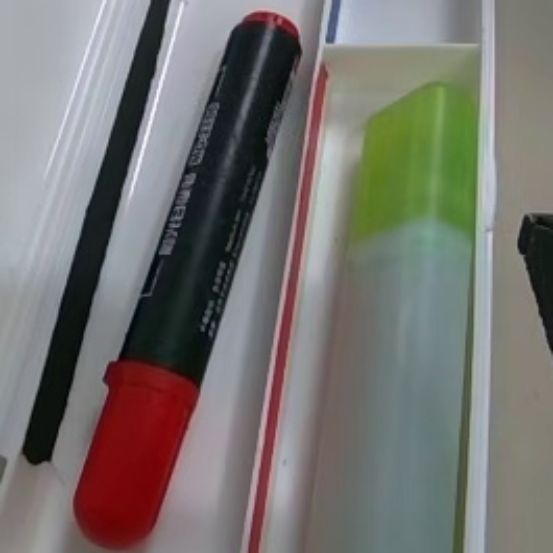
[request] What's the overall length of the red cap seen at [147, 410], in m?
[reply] 0.031 meters
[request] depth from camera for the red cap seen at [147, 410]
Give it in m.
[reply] 0.141 meters
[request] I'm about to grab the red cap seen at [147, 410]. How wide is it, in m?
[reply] 0.014 meters
